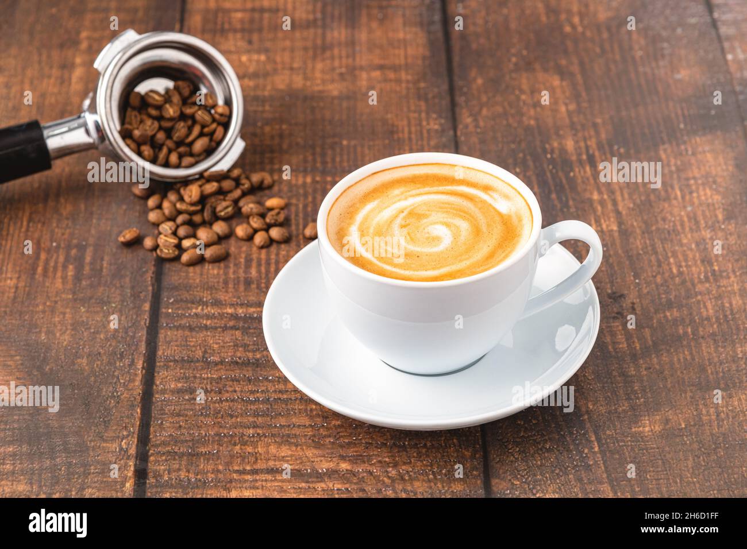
(1) How far off is the white saucer seen at x=411, y=394 from the cup handle seen at x=580, y=273, in metres?
Solution: Approx. 0.092 metres
(2) What's the camera depth reading for the white coffee cup seen at x=445, y=305, in metres?
Solution: Approx. 0.527 metres
(3) What is the depth value of the cup handle seen at x=580, y=273, in metres?
Solution: Approx. 0.566 metres
(4) Straight-line distance, the surface at x=595, y=460 to the white coffee cup seen at x=445, y=305, in metres?
Solution: Approx. 0.100 metres
(5) How far off is the surface at x=430, y=445 from whoever took this picture, in metres?
Solution: Approx. 0.565 metres
(6) The white saucer seen at x=411, y=394 is how far from the camera, in metres?
Solution: Approx. 0.559 metres
(7) Which sits in front relative to the camera, the surface at x=458, y=199 or the surface at x=485, y=84?
Solution: The surface at x=458, y=199
(8) Tell me the distance between the camera and the surface at x=595, y=460. I need it in metres.
Solution: Approx. 0.554 metres
